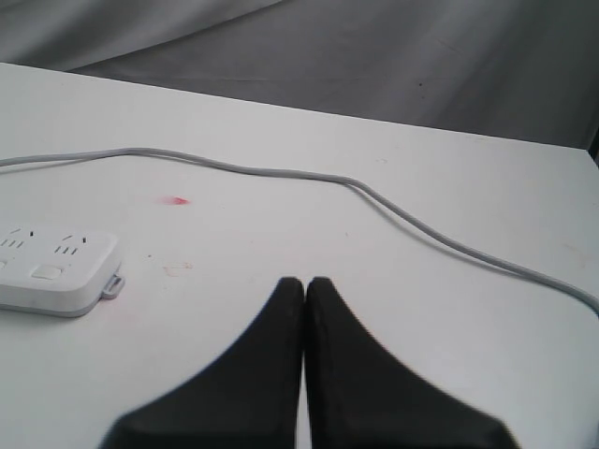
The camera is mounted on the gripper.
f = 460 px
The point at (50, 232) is 3.2 centimeters above the table.
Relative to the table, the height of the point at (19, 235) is 3.1 centimeters.
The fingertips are 17.5 centimeters off the table.
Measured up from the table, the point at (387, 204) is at 0.0 centimeters.
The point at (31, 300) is 2.2 centimeters above the table.
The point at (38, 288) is 3.0 centimeters above the table.
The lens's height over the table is 27.0 centimeters.
